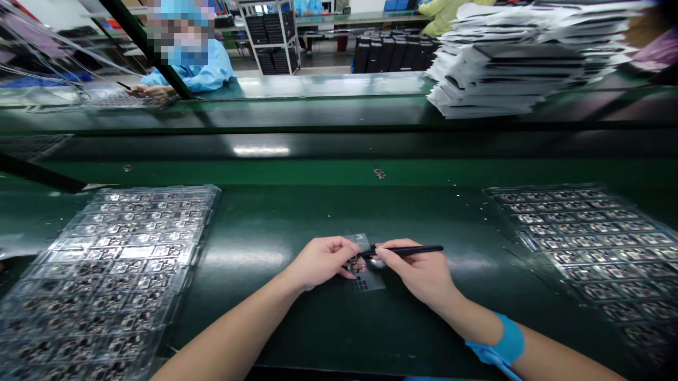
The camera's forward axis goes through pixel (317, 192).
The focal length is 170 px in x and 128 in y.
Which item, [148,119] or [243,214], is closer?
[243,214]

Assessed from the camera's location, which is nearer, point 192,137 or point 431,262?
point 431,262

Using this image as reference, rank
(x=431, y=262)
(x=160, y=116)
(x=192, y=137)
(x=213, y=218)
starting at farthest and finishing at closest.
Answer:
1. (x=160, y=116)
2. (x=192, y=137)
3. (x=213, y=218)
4. (x=431, y=262)

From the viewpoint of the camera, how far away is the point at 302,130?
74.0cm

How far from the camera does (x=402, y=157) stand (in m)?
0.507

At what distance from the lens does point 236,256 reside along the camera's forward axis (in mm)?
324

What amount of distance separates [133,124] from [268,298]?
1364 millimetres

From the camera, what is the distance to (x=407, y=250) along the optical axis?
235 mm

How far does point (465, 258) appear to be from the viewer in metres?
0.307

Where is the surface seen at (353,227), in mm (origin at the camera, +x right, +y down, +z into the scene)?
(75, 98, 354)

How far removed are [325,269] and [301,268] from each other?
0.110ft

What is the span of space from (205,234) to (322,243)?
26.4cm

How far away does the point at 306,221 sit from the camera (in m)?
0.362

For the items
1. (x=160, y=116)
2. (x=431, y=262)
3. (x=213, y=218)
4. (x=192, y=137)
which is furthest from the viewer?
(x=160, y=116)

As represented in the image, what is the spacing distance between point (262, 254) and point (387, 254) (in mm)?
225

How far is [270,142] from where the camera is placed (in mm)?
572

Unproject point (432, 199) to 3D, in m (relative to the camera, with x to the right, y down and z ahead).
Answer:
(0.263, 0.024, 0.387)

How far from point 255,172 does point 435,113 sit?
0.762 m

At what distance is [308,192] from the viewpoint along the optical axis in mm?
411

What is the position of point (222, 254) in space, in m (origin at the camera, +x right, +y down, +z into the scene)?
(-0.185, 0.162, 0.328)

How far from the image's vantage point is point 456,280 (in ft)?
0.945

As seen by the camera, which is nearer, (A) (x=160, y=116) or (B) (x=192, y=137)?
(B) (x=192, y=137)

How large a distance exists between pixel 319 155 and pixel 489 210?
440 mm
